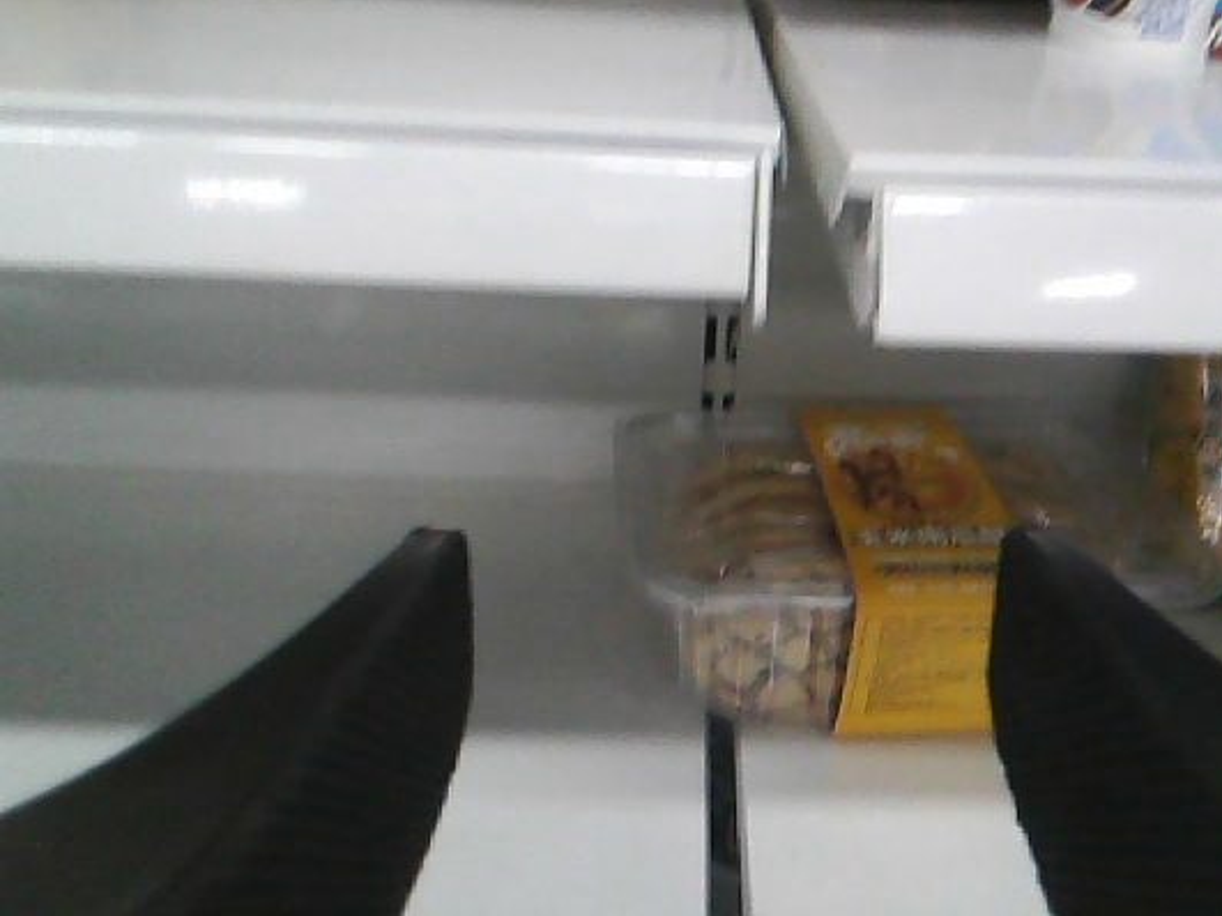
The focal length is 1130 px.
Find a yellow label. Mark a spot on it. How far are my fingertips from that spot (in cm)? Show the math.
Where the fingertips would meet: at (735, 607), depth ~ 12.0 cm
Yellow label: at (923, 518), depth ~ 46.3 cm
Ahead = object depth - fingertip depth = 46.3 - 12.0 = 34.3 cm
Right of the fingertips ~ 7.7 cm
Down from the fingertips ~ 5.0 cm
Straight-line distance = sqrt(ahead**2 + right**2 + down**2) = sqrt(34.3**2 + 7.7**2 + 5.0**2) = 35.5 cm
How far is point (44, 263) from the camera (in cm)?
21.9
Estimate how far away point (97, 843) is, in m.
0.06
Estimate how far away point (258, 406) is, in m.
0.63
